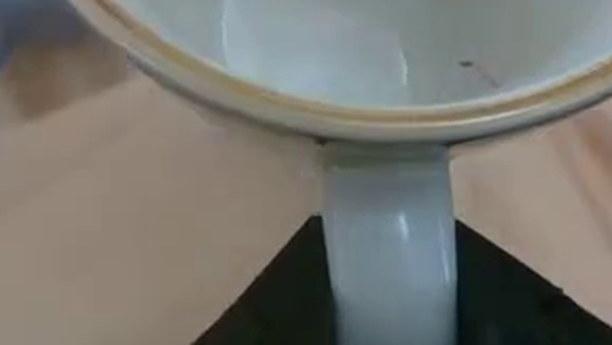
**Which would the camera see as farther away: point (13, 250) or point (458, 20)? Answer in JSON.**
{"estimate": "point (13, 250)"}

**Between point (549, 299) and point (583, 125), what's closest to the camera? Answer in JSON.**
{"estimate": "point (549, 299)"}

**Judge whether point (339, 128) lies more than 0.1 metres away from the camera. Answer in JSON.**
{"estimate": false}

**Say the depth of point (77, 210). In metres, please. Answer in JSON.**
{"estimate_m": 0.398}

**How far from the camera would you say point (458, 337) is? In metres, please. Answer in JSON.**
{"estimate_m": 0.078}

